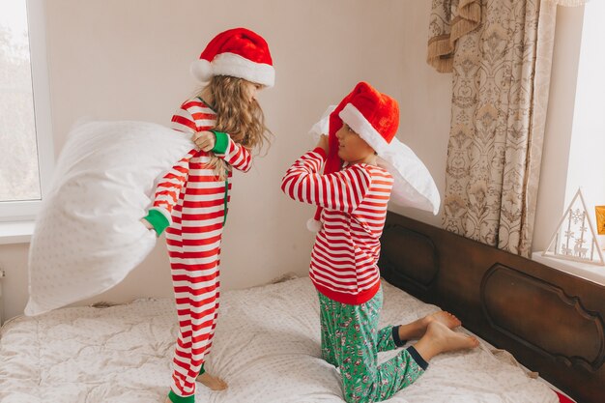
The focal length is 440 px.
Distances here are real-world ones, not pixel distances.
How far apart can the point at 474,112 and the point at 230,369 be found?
1.33 m

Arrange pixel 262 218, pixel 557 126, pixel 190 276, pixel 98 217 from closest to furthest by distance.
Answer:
pixel 98 217 < pixel 190 276 < pixel 557 126 < pixel 262 218

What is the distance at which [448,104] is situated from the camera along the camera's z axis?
6.48ft

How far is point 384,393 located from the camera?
131cm

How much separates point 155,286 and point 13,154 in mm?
870

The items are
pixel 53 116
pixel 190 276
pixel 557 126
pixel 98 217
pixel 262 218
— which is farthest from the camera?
pixel 262 218

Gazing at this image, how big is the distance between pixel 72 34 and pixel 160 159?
1135 millimetres

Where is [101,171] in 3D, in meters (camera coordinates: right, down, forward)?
(-0.43, -0.06, 0.94)

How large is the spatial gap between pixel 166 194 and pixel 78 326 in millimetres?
965

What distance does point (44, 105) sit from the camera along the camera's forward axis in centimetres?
192

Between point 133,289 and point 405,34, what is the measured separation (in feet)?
6.03

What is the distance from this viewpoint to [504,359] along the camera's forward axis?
4.99 feet

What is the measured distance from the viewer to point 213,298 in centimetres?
133

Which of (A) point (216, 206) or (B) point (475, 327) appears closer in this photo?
(A) point (216, 206)

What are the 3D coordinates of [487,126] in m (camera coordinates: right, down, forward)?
(0.70, -0.29, 1.67)

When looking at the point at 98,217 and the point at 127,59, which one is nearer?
the point at 98,217

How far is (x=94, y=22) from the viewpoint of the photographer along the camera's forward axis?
1.83 meters

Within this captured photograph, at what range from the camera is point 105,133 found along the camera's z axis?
1068mm

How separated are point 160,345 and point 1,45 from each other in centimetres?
146

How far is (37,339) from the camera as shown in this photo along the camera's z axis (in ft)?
5.18

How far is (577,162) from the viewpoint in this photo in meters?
1.52

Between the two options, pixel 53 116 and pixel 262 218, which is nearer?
pixel 53 116

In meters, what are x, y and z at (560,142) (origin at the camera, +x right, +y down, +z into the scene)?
(0.89, -0.20, 1.53)
